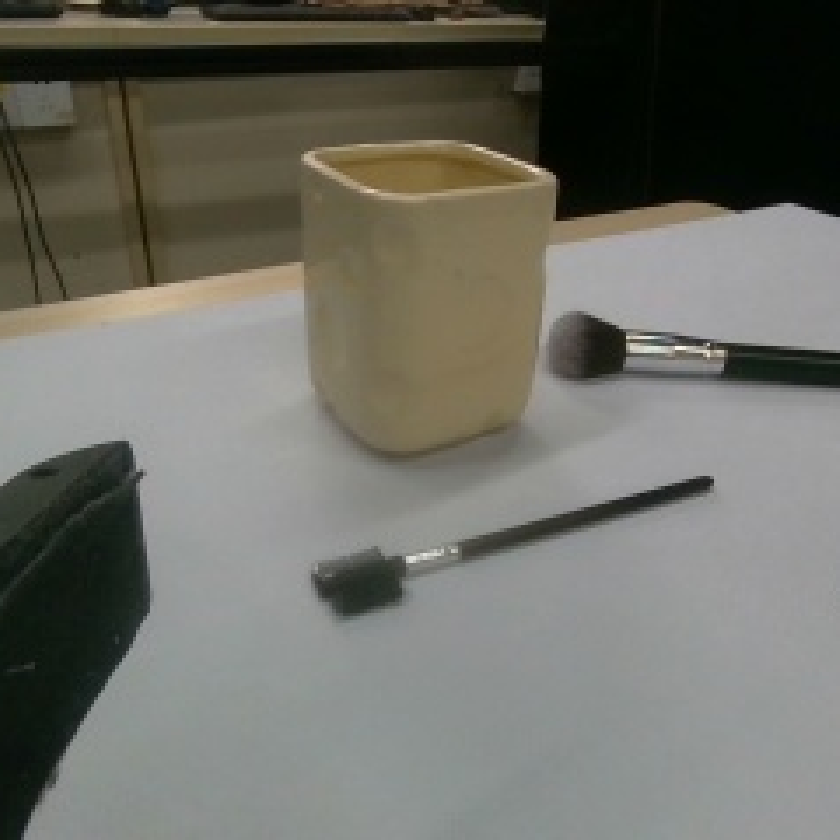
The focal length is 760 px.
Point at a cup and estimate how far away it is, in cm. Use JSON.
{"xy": [428, 292], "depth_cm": 27.0}
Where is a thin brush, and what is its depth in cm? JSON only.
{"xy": [505, 537], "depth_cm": 27.1}
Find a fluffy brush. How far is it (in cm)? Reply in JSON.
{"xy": [715, 355], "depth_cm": 37.8}
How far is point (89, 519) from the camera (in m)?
0.076
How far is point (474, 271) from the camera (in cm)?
27.6
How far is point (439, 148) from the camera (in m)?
0.330
